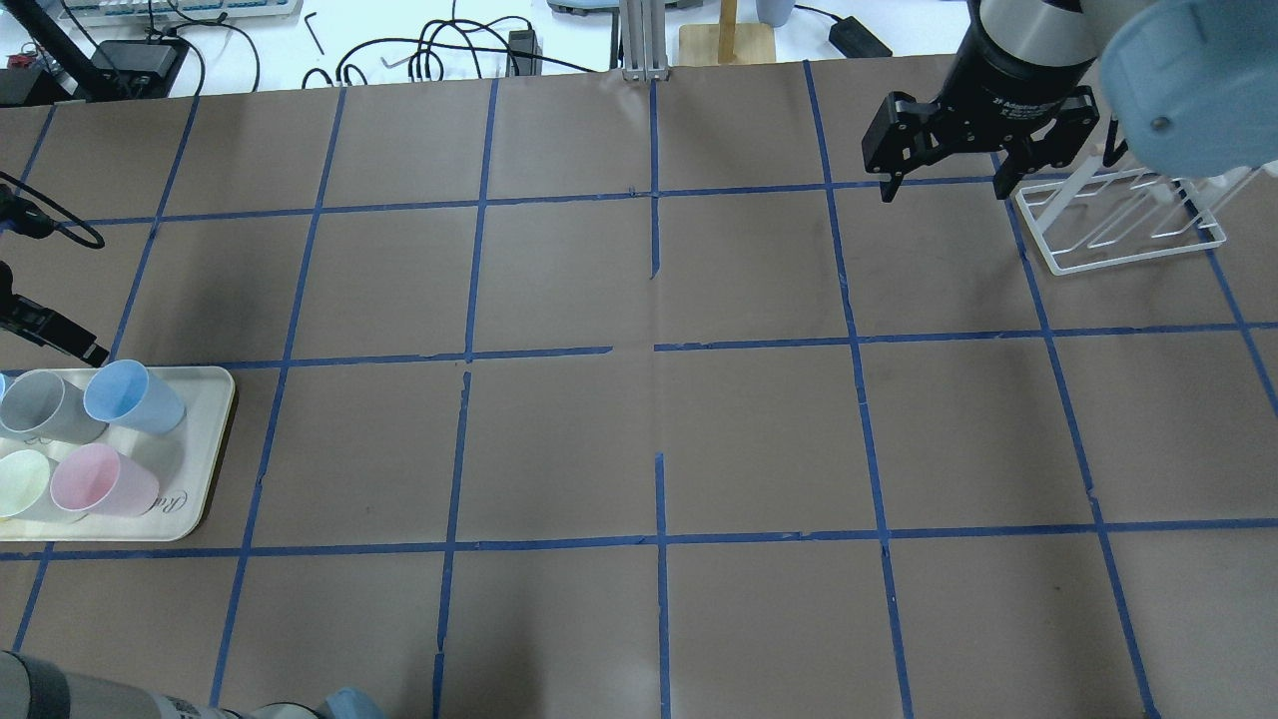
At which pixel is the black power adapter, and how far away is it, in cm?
(848, 35), 116.2 cm
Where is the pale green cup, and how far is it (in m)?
(25, 474), 0.806 m
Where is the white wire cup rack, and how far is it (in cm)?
(1082, 223), 91.9 cm
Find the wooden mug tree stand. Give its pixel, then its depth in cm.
(727, 42), 114.6 cm
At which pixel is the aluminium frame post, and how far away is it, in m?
(644, 52), 1.019 m
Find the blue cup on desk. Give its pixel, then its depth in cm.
(775, 13), 117.7 cm
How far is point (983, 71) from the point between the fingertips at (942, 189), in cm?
16.1
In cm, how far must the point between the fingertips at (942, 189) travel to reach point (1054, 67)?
17.4
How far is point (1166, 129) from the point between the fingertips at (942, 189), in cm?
30.8
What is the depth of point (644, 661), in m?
0.732
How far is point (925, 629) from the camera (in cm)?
73.3
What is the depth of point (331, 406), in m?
0.873
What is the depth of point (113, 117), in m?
1.102
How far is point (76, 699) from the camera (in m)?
0.345
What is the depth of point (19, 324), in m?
0.667
